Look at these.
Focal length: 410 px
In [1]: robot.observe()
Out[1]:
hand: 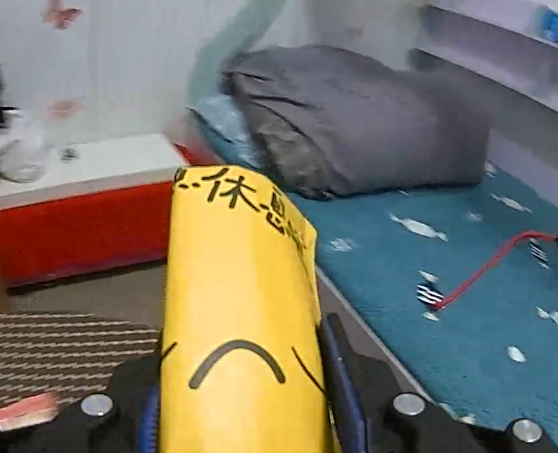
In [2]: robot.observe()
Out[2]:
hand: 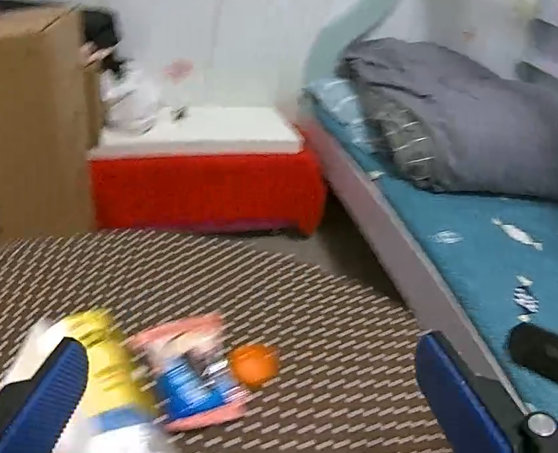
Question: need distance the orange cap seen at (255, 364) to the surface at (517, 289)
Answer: 0.832 m

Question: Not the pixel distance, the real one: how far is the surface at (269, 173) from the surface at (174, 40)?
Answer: 0.596 m

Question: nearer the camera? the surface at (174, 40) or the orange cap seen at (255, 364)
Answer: The orange cap seen at (255, 364)

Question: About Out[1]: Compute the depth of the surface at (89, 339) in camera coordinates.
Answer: 0.335 m

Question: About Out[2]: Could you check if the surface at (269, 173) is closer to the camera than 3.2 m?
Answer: Yes

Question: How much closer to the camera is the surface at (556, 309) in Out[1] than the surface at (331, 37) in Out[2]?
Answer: 0.532 m

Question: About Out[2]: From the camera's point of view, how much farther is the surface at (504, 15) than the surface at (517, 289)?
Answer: 0.694 m

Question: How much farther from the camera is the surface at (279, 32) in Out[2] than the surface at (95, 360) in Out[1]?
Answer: 1.077 m

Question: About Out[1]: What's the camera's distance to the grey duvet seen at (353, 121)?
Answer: 1.148 m

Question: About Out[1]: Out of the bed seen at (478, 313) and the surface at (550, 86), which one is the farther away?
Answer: The surface at (550, 86)

